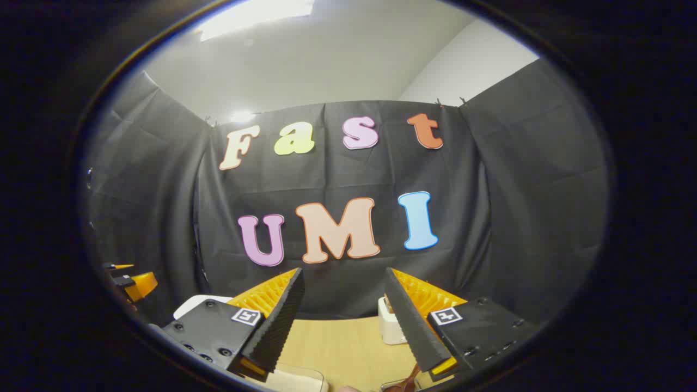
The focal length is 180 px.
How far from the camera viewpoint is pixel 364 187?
832 millimetres

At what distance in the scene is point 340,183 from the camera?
2.740ft

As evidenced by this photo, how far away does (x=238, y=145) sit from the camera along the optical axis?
89.9cm

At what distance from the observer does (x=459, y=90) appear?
96.2 centimetres

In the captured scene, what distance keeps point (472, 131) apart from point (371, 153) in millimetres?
725

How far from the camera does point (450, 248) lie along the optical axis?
2.381 ft

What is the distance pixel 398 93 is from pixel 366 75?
598mm

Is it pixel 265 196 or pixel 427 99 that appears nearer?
pixel 265 196

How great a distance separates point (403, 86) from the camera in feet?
5.962

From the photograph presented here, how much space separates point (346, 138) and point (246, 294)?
0.927m

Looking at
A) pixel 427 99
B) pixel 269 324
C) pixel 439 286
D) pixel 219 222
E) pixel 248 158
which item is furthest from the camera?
pixel 427 99

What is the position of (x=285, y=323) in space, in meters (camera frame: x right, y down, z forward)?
(-0.041, 0.090, 0.081)

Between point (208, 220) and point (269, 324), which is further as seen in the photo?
point (208, 220)

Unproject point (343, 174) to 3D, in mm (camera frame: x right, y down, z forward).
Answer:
(-21, -145, 849)

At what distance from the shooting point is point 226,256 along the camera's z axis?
0.739m

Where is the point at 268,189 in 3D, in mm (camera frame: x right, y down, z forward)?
(-403, -63, 831)

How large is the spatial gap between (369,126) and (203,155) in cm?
109.6

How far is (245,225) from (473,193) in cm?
122.6

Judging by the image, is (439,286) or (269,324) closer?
(269,324)

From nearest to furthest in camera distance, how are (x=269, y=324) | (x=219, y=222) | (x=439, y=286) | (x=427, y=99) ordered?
(x=269, y=324) → (x=439, y=286) → (x=219, y=222) → (x=427, y=99)

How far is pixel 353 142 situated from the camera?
88.9 centimetres

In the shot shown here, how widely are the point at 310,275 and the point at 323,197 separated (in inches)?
16.89

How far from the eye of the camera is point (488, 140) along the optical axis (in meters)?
0.717
